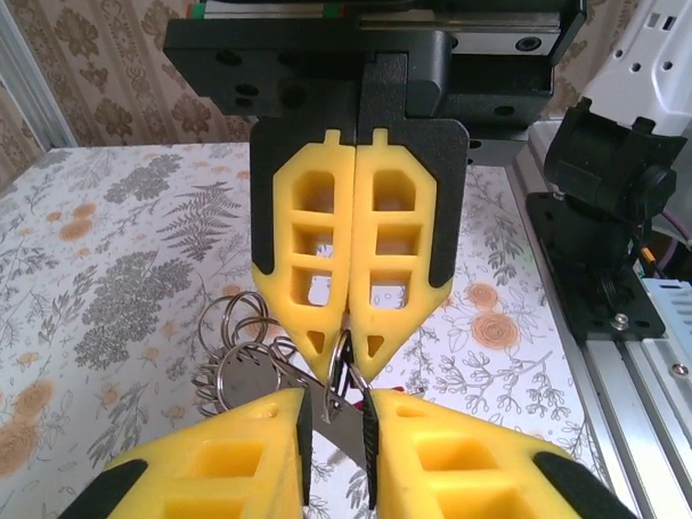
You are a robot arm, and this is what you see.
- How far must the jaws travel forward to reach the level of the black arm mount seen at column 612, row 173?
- ~250 millimetres
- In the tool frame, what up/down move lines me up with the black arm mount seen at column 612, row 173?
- 23 millimetres down
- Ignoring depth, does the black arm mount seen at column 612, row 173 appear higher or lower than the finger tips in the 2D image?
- Higher
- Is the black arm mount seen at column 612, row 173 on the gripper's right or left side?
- Right
